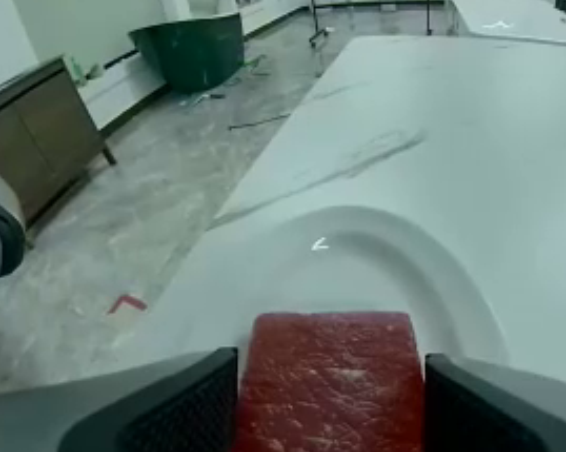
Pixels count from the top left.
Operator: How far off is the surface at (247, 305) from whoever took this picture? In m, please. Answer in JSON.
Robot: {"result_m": 0.162}
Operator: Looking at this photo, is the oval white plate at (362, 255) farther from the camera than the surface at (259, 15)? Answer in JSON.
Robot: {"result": false}
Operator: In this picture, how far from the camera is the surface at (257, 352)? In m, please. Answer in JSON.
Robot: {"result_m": 0.100}
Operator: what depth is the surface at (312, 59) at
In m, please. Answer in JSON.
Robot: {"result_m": 2.928}
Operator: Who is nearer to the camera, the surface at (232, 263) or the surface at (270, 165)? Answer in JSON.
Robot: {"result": "surface at (232, 263)"}
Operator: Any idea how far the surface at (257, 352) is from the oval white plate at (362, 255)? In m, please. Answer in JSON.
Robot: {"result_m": 0.079}
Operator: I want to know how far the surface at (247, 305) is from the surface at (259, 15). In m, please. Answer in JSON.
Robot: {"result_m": 5.107}
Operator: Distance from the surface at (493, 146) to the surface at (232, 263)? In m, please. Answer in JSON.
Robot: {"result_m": 0.210}
